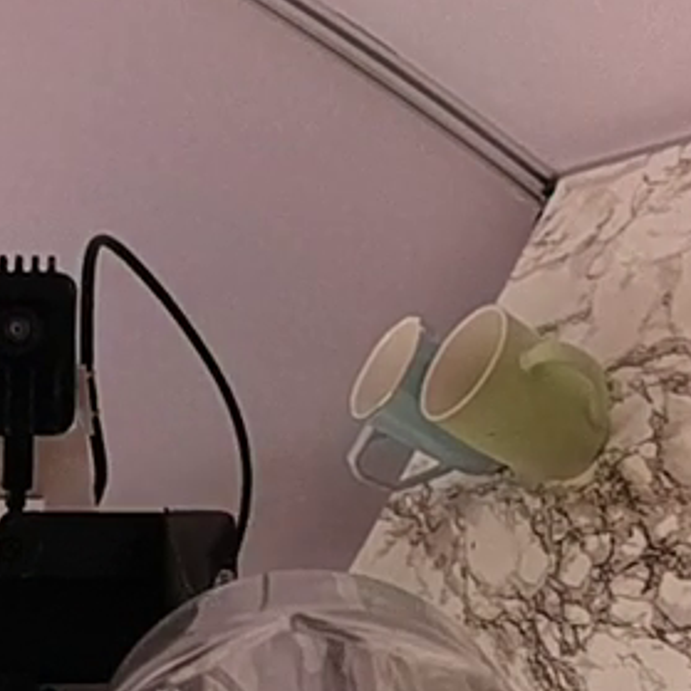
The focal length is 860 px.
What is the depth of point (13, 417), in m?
0.255
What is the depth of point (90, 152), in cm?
73.4
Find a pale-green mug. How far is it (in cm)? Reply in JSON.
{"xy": [506, 387], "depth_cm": 47.5}
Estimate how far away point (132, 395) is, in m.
0.761
